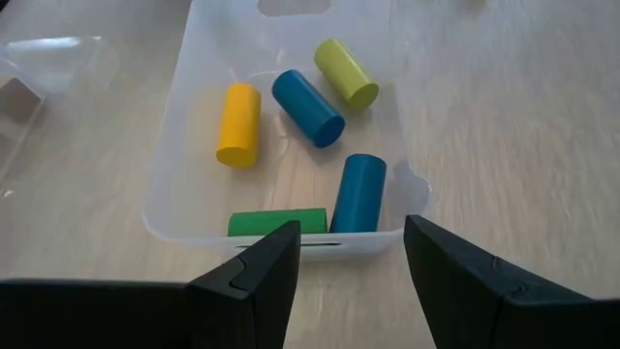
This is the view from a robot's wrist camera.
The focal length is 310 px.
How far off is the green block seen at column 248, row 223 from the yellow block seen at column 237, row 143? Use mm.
around 61mm
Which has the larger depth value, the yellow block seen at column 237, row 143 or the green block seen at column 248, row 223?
the yellow block
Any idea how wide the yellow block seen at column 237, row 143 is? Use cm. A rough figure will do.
around 3cm
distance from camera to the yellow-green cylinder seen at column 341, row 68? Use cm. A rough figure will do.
around 24cm
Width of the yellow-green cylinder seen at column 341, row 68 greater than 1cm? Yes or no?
yes
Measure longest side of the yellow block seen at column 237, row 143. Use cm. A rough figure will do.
around 7cm
